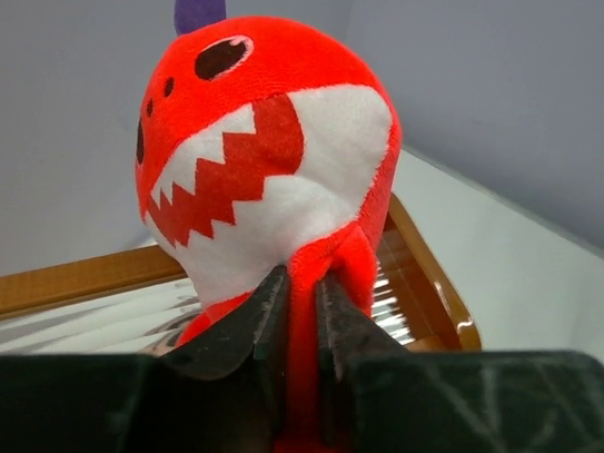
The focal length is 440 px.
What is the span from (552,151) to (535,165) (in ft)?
0.112

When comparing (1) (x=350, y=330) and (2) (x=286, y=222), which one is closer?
(1) (x=350, y=330)

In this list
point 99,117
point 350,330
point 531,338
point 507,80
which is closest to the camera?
point 350,330

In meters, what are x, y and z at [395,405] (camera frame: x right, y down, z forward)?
(0.007, 0.013, 0.031)

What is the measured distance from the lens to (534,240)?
63.4 centimetres

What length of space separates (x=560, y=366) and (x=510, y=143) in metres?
0.718

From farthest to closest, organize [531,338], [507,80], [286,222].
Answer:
[507,80]
[531,338]
[286,222]

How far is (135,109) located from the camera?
0.442 meters

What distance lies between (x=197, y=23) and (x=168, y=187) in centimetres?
8.1

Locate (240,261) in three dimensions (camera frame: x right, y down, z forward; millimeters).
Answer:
(-20, 11, 143)

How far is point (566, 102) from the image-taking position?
0.582m

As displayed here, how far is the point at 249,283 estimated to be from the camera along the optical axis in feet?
0.470

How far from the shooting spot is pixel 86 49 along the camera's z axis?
1.186ft

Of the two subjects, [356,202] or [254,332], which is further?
[356,202]

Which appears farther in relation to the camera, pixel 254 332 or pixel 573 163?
pixel 573 163

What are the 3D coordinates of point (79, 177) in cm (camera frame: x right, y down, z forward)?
(-21.6, -4.8, 43.1)

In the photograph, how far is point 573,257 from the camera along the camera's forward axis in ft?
2.042

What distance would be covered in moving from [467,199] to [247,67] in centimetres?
60.0

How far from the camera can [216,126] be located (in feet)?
0.449

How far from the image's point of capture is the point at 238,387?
0.063m

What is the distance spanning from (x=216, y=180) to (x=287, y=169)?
0.075 feet

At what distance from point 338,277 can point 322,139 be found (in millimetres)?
43

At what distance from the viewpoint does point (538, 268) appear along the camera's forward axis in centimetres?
60.3
